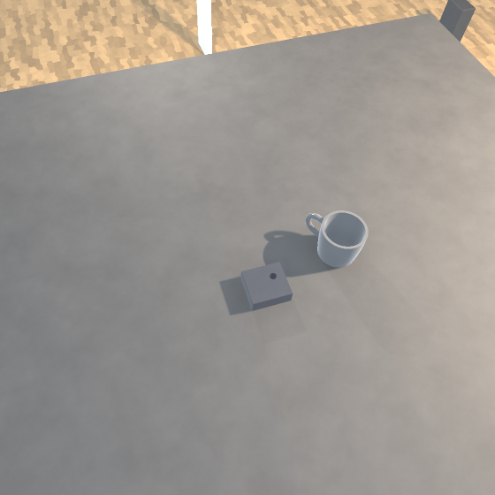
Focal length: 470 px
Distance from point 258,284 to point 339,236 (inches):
7in
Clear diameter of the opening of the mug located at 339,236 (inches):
3in
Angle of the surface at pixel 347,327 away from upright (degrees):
90°
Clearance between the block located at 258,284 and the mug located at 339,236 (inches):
3in
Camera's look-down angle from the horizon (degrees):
57°
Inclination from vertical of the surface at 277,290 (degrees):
90°
